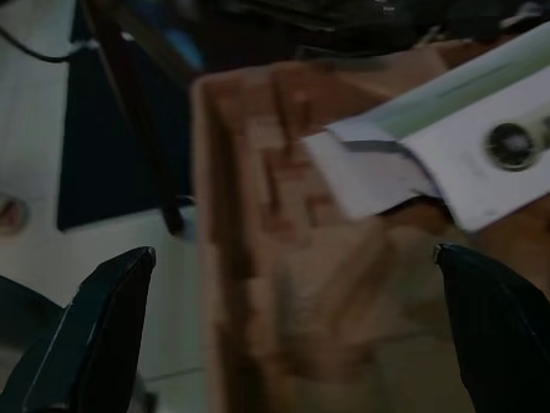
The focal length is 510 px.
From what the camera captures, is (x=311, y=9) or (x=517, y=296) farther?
(x=311, y=9)

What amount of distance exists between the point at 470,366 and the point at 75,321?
0.071 metres

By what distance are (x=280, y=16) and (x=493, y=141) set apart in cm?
13.2

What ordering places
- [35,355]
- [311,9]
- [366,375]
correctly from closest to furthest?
[35,355]
[366,375]
[311,9]

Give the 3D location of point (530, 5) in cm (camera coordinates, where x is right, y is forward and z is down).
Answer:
(15.4, 30.5, -12.1)

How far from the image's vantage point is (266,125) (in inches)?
11.80

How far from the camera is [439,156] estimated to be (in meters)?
0.222

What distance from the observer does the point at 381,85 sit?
0.952ft

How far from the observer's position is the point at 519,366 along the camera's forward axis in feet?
0.260

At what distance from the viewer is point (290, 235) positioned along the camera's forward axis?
246mm

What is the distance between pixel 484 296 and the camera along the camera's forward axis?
9.2 cm

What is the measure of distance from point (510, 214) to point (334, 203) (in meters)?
0.079

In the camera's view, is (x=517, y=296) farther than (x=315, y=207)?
No

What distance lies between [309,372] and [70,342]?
13.6 centimetres

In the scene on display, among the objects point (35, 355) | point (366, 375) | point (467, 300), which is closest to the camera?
point (35, 355)

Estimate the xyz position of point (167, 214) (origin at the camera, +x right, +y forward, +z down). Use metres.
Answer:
(-0.229, 1.063, 0.017)

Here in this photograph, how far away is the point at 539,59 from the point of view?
0.790 feet

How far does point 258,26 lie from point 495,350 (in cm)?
24.6

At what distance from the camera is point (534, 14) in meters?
0.302

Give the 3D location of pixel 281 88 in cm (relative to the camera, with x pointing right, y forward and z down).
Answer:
(0.4, 29.5, -6.9)

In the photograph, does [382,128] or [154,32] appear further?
[154,32]

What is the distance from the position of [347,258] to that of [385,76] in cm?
13.3

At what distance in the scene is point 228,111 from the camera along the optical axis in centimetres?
29.9
